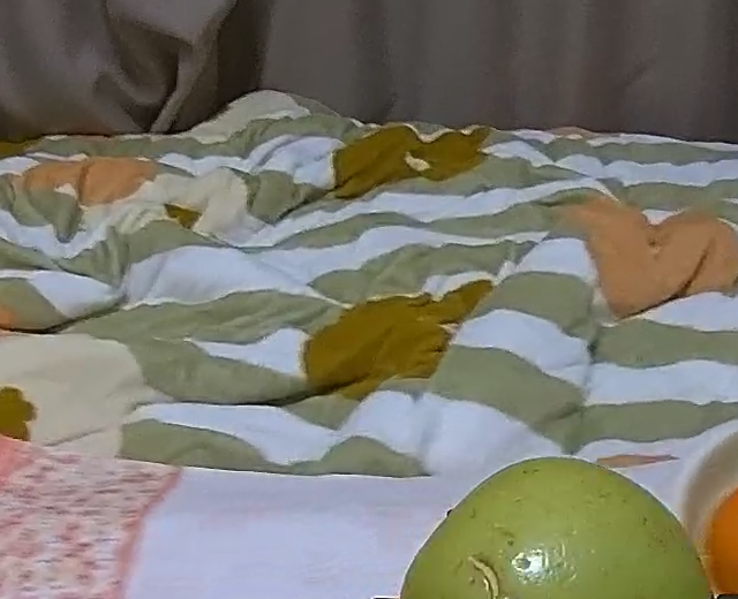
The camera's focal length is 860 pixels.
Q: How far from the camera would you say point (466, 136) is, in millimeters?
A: I'd estimate 1297 mm.
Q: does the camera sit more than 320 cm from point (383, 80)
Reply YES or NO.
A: NO
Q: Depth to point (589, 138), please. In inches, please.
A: About 51.5 in.
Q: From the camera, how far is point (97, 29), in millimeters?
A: About 1348 mm.
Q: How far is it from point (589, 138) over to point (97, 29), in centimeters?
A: About 82.8 cm.
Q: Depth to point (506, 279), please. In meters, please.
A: It's roughly 0.870 m from the lens.
